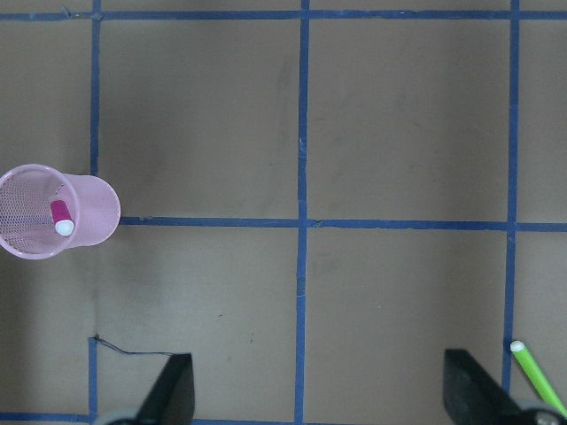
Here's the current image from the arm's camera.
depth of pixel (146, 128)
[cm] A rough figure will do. 48
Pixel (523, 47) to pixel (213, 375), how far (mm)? 521
